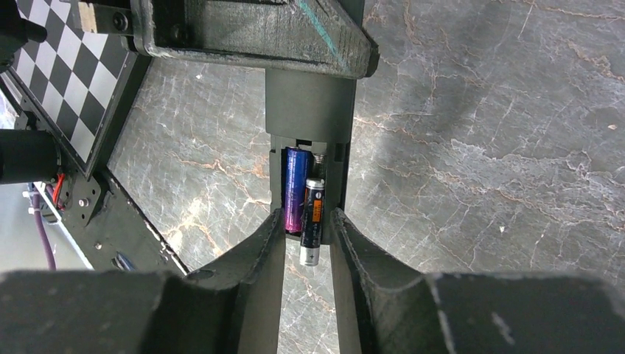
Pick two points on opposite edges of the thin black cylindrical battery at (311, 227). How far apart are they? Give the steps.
True size ≈ 4.2 cm
Opposite edges: (308, 265), (316, 178)
Size in the image = √((316 − 308)² + (265 − 178)²) = 87 px
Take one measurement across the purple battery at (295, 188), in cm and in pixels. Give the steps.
True size ≈ 4.0 cm
Opposite edges: (293, 232), (298, 149)
Size in the image = √((298 − 293)² + (232 − 149)²) = 83 px
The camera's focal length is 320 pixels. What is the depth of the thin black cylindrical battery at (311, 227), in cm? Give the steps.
Depth = focal length × true size / size in the image = 320 × 4.2 / 87 = 15.4 cm
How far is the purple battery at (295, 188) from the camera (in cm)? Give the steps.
Depth = focal length × true size / size in the image = 320 × 4.0 / 83 = 15.4 cm
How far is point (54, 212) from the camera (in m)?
0.419
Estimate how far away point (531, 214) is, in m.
0.184
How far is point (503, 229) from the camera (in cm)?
19.1
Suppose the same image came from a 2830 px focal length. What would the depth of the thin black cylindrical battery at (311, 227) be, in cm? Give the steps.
Depth = focal length × true size / size in the image = 2830 × 4.2 / 87 = 136.6 cm
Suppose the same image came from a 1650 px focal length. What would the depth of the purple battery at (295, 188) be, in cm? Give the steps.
Depth = focal length × true size / size in the image = 1650 × 4.0 / 83 = 79.5 cm
